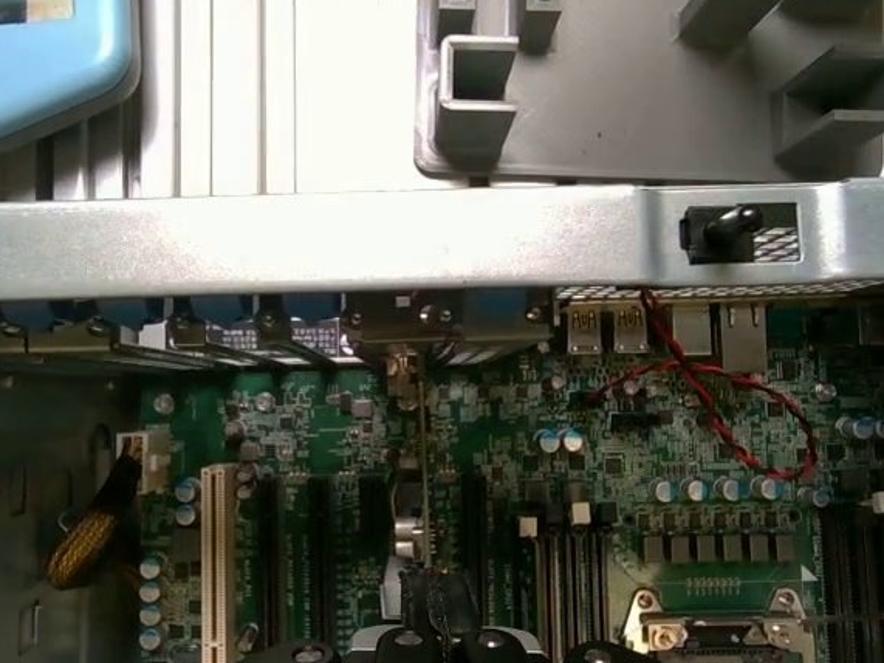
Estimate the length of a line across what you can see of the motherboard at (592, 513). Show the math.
Physical span ~ 28.4 cm
Edges: (142, 509), (873, 516)
Apparent span = sqrt((873 - 142)**2 + (516 - 509)**2) = 731 px
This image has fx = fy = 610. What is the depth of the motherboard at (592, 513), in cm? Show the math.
Distance = focal length * physical span / apparent span = 610 * 28.4 / 731 = 23.7 cm
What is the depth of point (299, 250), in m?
0.100
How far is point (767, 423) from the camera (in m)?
0.246
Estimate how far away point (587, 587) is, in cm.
24.0
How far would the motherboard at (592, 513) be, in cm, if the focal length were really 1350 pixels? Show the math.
Distance = focal length * physical span / apparent span = 1350 * 28.4 / 731 = 52.4 cm
